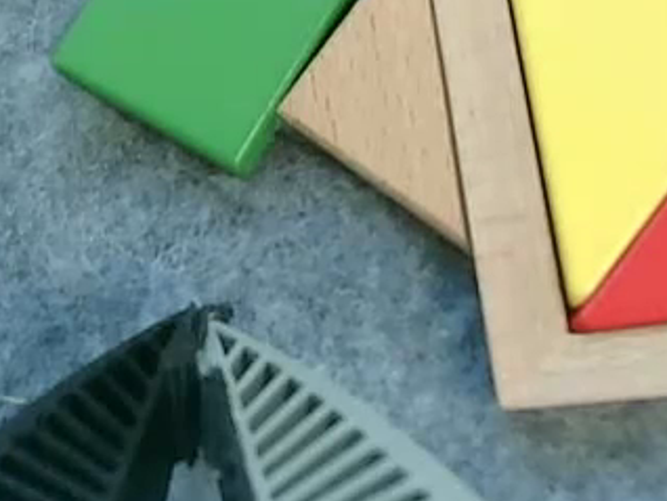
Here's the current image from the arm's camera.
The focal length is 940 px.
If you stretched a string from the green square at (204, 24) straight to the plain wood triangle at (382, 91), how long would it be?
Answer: 2.9 centimeters
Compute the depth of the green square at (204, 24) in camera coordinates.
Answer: 14.2 centimeters
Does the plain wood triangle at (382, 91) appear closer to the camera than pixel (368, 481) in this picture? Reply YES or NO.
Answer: NO
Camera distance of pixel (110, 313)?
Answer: 15.1 centimeters
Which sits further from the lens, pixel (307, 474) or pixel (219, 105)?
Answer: pixel (219, 105)
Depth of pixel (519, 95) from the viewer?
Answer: 13.5 centimeters
